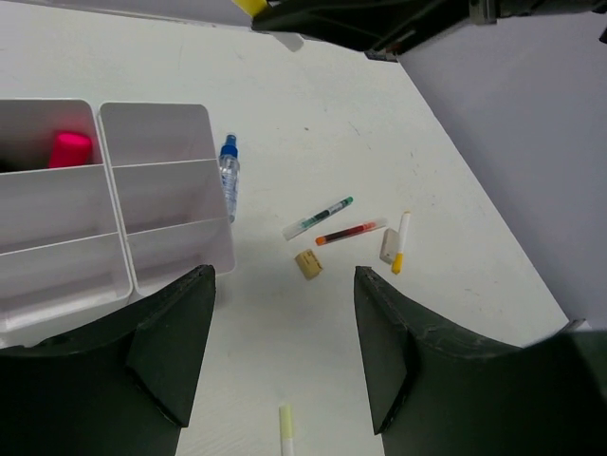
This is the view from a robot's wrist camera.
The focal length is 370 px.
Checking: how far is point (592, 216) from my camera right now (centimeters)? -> 68.6 cm
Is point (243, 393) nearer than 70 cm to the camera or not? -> Yep
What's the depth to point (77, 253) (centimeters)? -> 29.8 cm
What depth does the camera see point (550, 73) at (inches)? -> 27.3 in
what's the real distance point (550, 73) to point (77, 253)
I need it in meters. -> 0.827 m
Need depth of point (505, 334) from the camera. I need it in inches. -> 23.3 in
